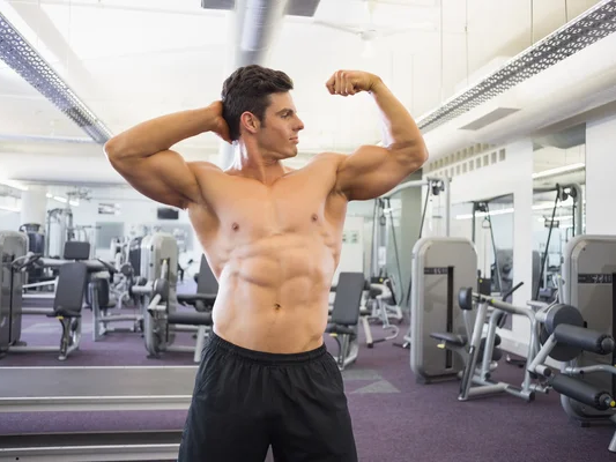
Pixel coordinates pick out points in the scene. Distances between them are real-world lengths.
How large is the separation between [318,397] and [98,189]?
1389 centimetres

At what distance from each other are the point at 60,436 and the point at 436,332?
2789 millimetres

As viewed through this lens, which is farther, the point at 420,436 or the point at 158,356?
the point at 158,356

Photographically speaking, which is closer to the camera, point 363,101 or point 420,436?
point 420,436

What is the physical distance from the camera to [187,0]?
3.93 metres

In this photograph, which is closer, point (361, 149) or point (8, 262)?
point (361, 149)

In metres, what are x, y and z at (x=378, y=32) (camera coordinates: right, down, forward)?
(0.56, -1.57, 4.09)

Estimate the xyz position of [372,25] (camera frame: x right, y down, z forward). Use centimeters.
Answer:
(49, -155, 391)

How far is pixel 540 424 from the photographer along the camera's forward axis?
3.22 m

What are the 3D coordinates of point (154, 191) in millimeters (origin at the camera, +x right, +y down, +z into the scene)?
(-378, -98, 1276)

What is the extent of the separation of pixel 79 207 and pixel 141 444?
13125mm

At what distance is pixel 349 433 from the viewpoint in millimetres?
1199

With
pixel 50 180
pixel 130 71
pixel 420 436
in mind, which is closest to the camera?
pixel 420 436

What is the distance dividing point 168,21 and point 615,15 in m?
3.23

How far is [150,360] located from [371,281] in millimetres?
3091

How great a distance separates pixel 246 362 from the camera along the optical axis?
47.5 inches

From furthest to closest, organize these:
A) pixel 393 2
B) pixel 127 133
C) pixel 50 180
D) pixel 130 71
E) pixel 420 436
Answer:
pixel 50 180 → pixel 130 71 → pixel 393 2 → pixel 420 436 → pixel 127 133

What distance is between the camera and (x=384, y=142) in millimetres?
1330

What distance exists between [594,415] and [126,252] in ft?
25.1

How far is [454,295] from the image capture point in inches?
169

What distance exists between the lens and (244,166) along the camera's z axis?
4.46 ft

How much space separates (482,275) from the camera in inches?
249

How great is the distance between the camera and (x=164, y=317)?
499 centimetres
